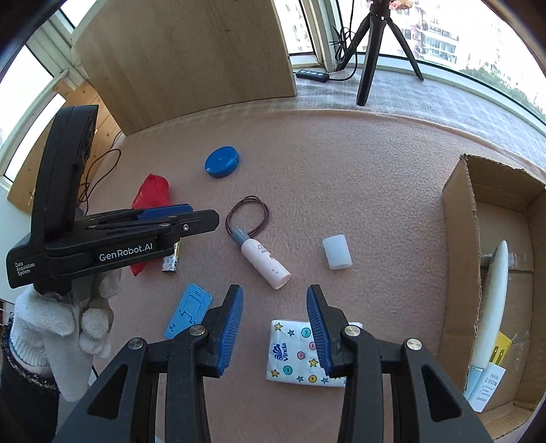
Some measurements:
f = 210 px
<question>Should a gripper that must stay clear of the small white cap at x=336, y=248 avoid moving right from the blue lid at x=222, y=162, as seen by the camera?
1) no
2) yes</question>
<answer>2</answer>
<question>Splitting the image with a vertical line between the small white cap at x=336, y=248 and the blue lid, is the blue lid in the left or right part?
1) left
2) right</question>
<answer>1</answer>
